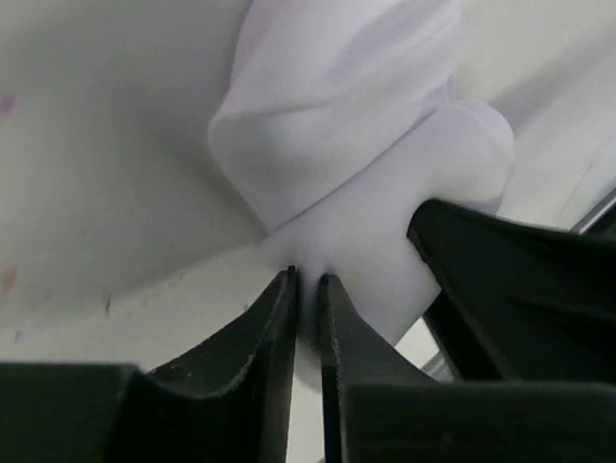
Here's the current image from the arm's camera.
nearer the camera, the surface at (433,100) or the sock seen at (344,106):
the sock seen at (344,106)
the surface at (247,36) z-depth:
113mm
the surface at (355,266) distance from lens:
148mm
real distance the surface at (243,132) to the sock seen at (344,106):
30mm
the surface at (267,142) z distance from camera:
129mm
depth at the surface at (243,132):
124mm
